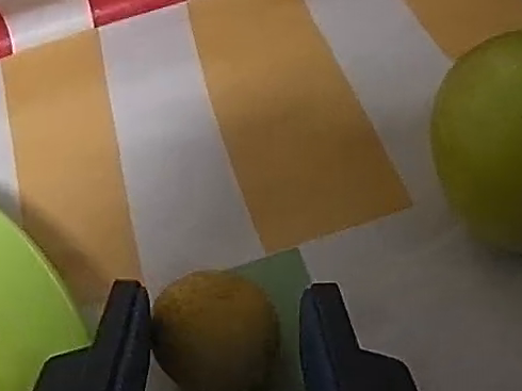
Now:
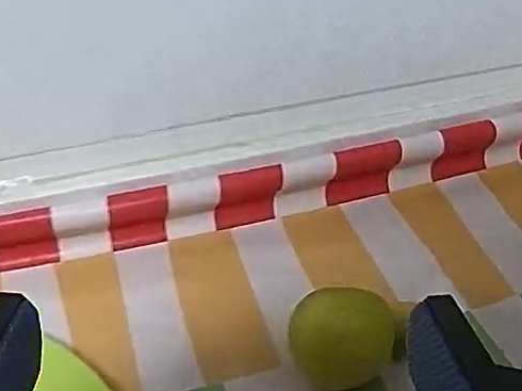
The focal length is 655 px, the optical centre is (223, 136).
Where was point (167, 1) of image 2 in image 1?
out of view
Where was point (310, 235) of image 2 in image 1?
out of view
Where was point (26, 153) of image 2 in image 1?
out of view
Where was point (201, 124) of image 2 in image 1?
out of view
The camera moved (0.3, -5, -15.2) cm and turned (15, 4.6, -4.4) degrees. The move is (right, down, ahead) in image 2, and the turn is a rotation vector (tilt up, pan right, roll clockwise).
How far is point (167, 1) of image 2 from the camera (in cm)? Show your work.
Match in image 1: out of view, so can't triangulate
Depth: about 33.3 cm
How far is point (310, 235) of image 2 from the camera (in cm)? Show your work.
Match in image 1: out of view, so can't triangulate
Depth: about 37.6 cm
